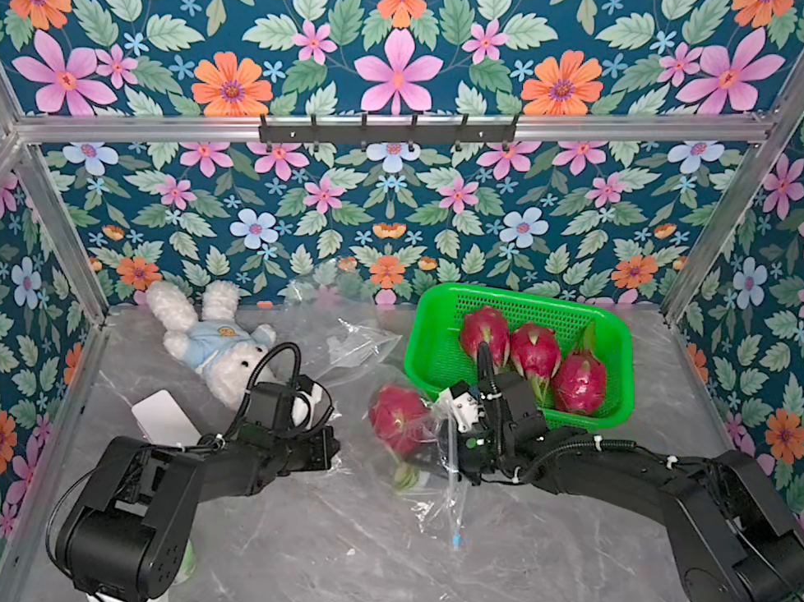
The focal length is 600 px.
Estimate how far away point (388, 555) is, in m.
0.903
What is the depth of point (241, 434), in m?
0.808
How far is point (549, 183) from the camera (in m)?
1.049
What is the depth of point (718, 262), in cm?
112.6
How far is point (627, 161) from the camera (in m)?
1.012
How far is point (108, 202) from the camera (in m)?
1.062
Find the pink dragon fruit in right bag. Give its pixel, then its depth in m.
(536, 349), 1.045 m
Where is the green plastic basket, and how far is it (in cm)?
(436, 355), 114.0 cm
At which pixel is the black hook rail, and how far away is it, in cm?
(313, 132), 92.7 cm
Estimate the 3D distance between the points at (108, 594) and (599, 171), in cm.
96.5
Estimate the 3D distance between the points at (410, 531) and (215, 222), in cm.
64.2
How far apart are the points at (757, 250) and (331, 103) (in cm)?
75.1
